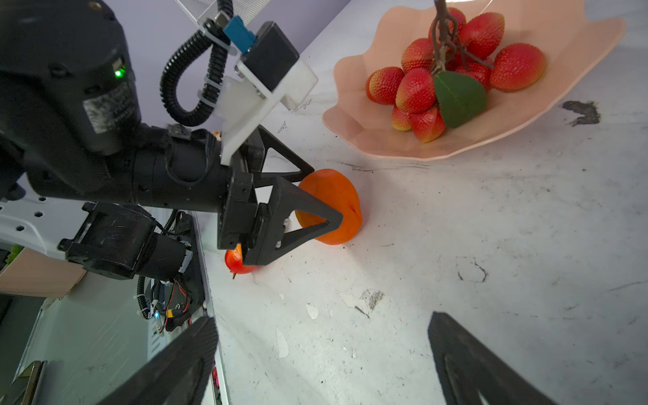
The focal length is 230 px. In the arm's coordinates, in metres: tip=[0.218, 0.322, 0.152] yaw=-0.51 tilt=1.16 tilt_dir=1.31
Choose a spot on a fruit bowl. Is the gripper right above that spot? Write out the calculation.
Fruit bowl: at (550, 24)
Where the gripper would land: (396, 347)
Gap right in the picture ≈ 0.202 m
Gap up in the picture ≈ 0.227 m
Picture right, in the arm's axes = (cos(yaw), sin(yaw)) = (cos(-0.51), sin(-0.51)) = (0.873, -0.488)
Picture up, in the arm's axes = (-sin(yaw), cos(yaw)) = (0.488, 0.873)
Move = gap right × picture right + gap up × picture up = 0.202 × (0.873, -0.488) + 0.227 × (0.488, 0.873) = (0.287, 0.100) m
Goal = tip + move = (0.218, 0.322) + (0.287, 0.100) = (0.505, 0.422) m
Length of the move = √(0.287² + 0.100²) = 0.304 m
Lined up (within 0.02 m)? 0.304 ≥ 0.02, so no
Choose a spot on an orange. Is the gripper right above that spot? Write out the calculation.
Orange: at (327, 184)
Where the gripper would land: (396, 347)
Gap right in the picture ≈ -0.026 m
Gap up in the picture ≈ 0.126 m
Picture right, in the arm's axes = (cos(yaw), sin(yaw)) = (cos(-0.51), sin(-0.51)) = (0.873, -0.488)
Picture up, in the arm's axes = (-sin(yaw), cos(yaw)) = (0.488, 0.873)
Move = gap right × picture right + gap up × picture up = -0.026 × (0.873, -0.488) + 0.126 × (0.488, 0.873) = (0.039, 0.123) m
Goal = tip + move = (0.218, 0.322) + (0.039, 0.123) = (0.257, 0.445) m
Length of the move = √(0.039² + 0.123²) = 0.129 m
Lined up (within 0.02 m)? 0.129 ≥ 0.02, so no
